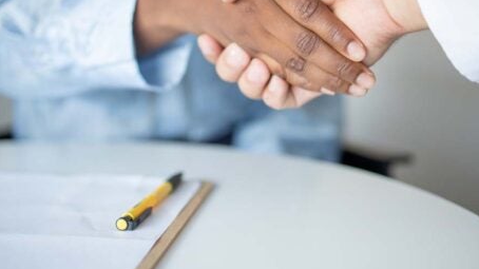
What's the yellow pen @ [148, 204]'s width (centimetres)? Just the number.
1.3
